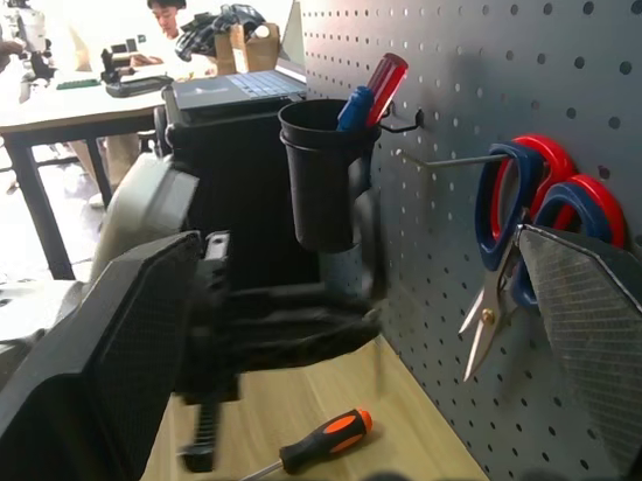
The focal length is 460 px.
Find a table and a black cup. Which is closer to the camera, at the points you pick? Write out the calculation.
Table: at (417, 446), depth ≈ 39.2 cm
Black cup: at (325, 172), depth ≈ 34.9 cm
Compare the depths: 34.9 < 39.2
Closer to the camera: black cup
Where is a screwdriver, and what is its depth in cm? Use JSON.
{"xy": [300, 453], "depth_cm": 38.0}
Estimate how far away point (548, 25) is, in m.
0.225
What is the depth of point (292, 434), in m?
0.413
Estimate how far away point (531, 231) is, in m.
0.103
